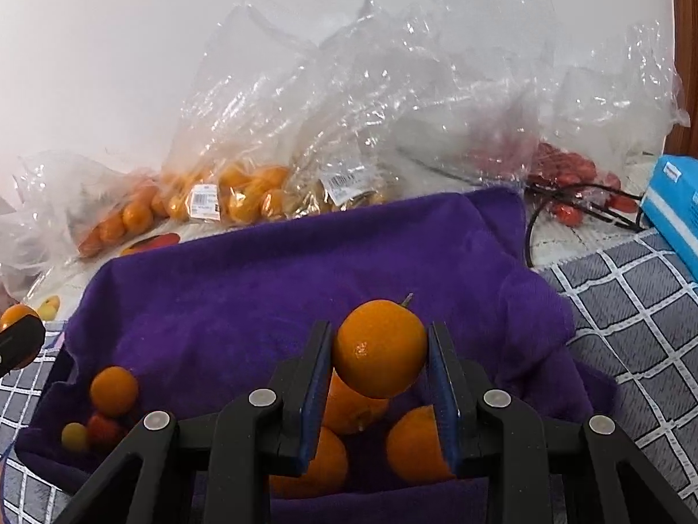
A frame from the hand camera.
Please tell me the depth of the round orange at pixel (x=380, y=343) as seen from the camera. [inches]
4.1
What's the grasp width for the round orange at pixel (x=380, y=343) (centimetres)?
2.9
